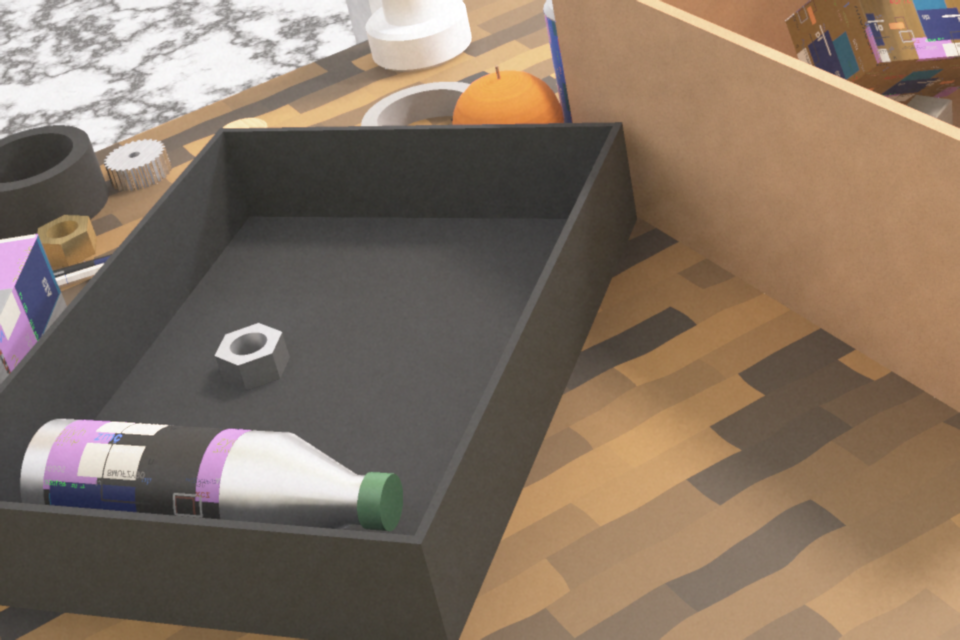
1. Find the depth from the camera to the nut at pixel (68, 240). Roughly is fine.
117 cm
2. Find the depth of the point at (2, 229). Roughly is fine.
122 cm
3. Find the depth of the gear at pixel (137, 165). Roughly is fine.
126 cm
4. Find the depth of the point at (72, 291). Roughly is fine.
115 cm
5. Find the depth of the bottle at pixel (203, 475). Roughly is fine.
84 cm
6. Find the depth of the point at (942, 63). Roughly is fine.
106 cm
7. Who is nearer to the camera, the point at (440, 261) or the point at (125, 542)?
the point at (125, 542)
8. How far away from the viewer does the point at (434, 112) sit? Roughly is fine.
127 cm
